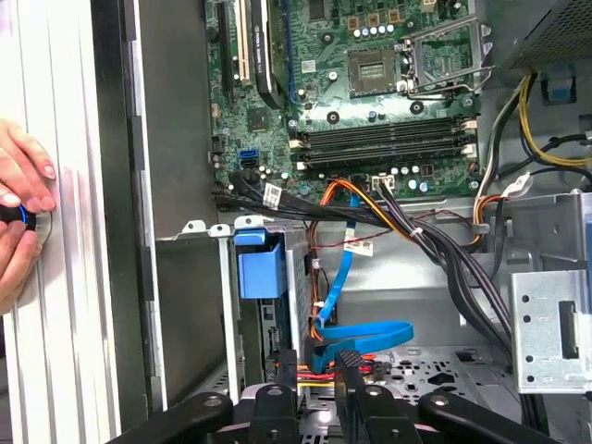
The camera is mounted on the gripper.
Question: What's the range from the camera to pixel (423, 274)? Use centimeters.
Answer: 34.6 cm

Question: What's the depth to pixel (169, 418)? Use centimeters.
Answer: 9.8 cm

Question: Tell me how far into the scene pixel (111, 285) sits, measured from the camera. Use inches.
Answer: 8.3 in

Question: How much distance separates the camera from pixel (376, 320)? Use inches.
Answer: 14.0 in

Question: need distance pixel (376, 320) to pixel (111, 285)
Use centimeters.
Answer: 24.1 cm

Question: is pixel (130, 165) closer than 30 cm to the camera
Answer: Yes

